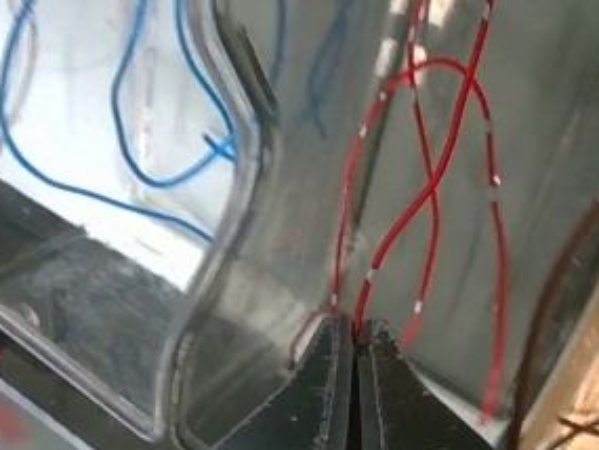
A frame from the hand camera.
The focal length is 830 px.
The spot at pixel (x=127, y=36) is at a depth of 25.5 centimeters.
How much farther the spot at pixel (x=87, y=101) is than the spot at pixel (x=509, y=310) from the camera: 6.5 centimeters.
From the viewpoint of this photo, the spot at pixel (x=215, y=379) is 24.5 centimeters away.
From the viewpoint of this photo, the spot at pixel (x=356, y=93) is 21.4 centimeters away.
The depth of the spot at pixel (x=249, y=333) is 26.8 centimeters.
Between the spot at pixel (x=509, y=310) and the spot at pixel (x=127, y=36), the distance is 14.0 centimeters.
